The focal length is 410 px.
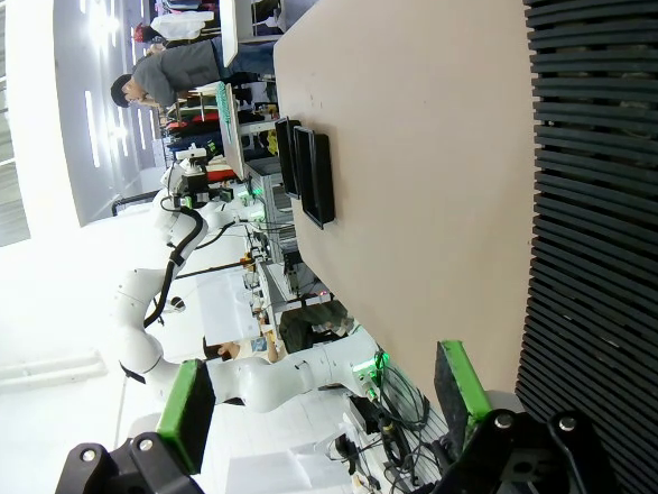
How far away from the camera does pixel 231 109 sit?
7.576ft

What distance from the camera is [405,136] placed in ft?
1.480

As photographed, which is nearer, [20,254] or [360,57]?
[360,57]

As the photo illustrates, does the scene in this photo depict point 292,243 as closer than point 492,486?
No

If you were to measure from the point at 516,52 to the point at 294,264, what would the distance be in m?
2.820

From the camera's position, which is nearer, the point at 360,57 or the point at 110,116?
the point at 360,57

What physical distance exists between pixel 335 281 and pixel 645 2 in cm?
75.9

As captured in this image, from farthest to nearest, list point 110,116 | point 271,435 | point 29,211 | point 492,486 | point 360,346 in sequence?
point 110,116 → point 29,211 → point 271,435 → point 360,346 → point 492,486

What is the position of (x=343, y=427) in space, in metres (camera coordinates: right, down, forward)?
(0.050, 0.665, 1.400)

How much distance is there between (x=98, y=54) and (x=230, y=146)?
3.521 metres

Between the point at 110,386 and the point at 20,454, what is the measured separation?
142.1 cm

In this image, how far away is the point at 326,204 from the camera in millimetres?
754

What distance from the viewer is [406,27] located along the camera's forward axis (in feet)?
1.280

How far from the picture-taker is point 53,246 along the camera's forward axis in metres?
3.677

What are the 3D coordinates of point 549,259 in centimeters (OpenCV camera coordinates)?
(15.2, 0.9, 25.1)

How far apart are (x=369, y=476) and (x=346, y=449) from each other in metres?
0.143

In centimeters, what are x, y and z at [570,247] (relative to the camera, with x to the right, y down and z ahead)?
(15.8, 0.0, 23.5)

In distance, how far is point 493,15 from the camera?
0.268 metres

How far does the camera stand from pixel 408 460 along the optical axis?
101.0 centimetres

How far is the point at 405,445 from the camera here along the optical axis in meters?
1.003

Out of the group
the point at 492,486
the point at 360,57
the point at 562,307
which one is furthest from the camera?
the point at 360,57

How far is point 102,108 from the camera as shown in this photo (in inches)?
185.66

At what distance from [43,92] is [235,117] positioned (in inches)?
101.11
